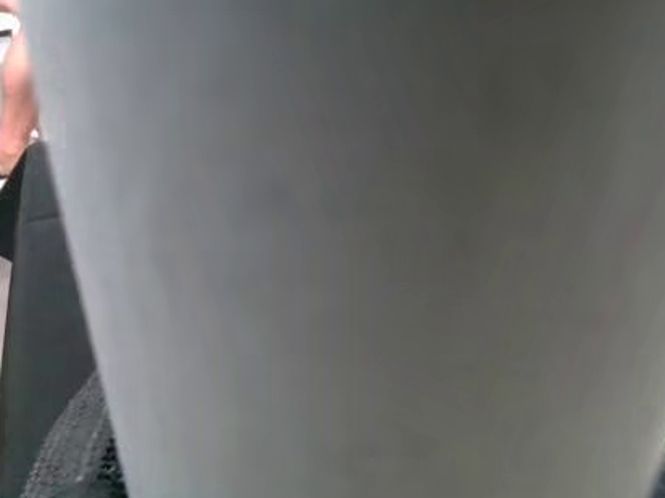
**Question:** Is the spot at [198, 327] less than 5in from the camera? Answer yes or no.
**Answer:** Yes.

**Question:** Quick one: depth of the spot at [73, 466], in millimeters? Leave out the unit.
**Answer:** 66

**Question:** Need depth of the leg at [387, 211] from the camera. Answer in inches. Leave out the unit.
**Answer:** 1.9

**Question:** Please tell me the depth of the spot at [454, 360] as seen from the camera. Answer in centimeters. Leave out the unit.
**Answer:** 5.3

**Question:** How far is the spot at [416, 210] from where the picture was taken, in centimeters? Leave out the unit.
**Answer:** 4.7

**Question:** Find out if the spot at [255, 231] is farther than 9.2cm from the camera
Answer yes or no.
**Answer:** No.

